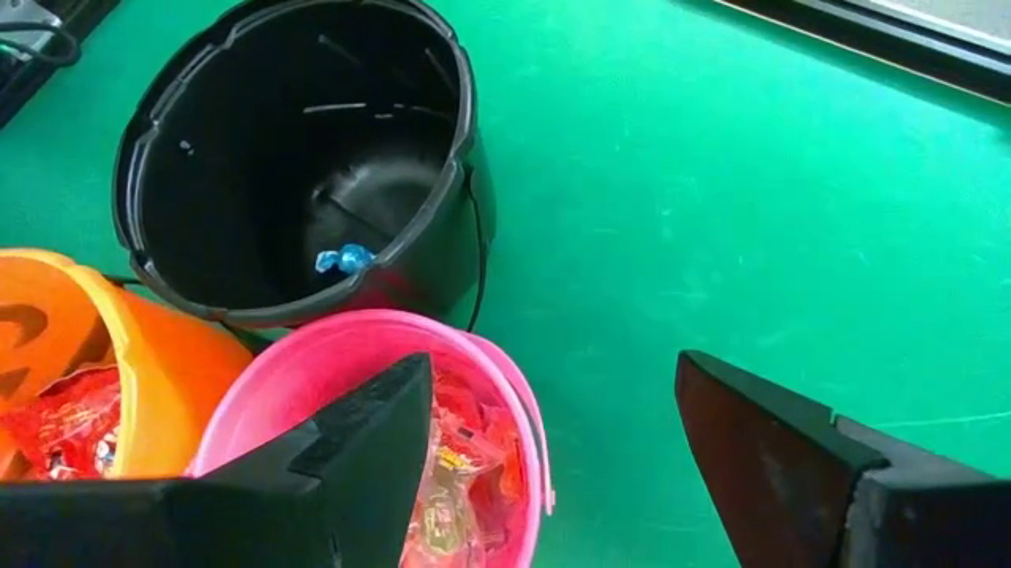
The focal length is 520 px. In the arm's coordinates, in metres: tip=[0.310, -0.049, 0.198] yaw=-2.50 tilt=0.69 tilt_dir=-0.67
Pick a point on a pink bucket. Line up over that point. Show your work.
Pink bucket: at (324, 360)
Where the gripper would land: (606, 420)
Error right in the picture ≈ -0.123 m
Error up in the picture ≈ 0.024 m
Picture right, in the arm's axes = (cos(yaw), sin(yaw)) = (cos(-2.50), sin(-2.50)) = (-0.801, -0.598)
Picture up, in the arm's axes = (-sin(yaw), cos(yaw)) = (0.598, -0.801)
Move = error right × picture right + error up × picture up = -0.123 × (-0.801, -0.598) + 0.024 × (0.598, -0.801) = (0.113, 0.054) m
New position = tip + move = (0.310, -0.049) + (0.113, 0.054) = (0.423, 0.005) m
Length of the move = √(0.113² + 0.054²) = 0.125 m
Lined up to begin with (within 0.02 m)? 0.125 ≥ 0.02, so no
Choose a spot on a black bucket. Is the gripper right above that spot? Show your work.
Black bucket: at (300, 149)
Where the gripper would land: (606, 420)
Error right in the picture ≈ -0.184 m
Error up in the picture ≈ 0.170 m
Picture right, in the arm's axes = (cos(yaw), sin(yaw)) = (cos(-2.50), sin(-2.50)) = (-0.801, -0.598)
Picture up, in the arm's axes = (-sin(yaw), cos(yaw)) = (0.598, -0.801)
Move = error right × picture right + error up × picture up = -0.184 × (-0.801, -0.598) + 0.170 × (0.598, -0.801) = (0.249, -0.026) m
New position = tip + move = (0.310, -0.049) + (0.249, -0.026) = (0.559, -0.075) m
Length of the move = √(0.249² + (-0.026)²) = 0.250 m
Lined up (within 0.02 m)? 0.250 ≥ 0.02, so no
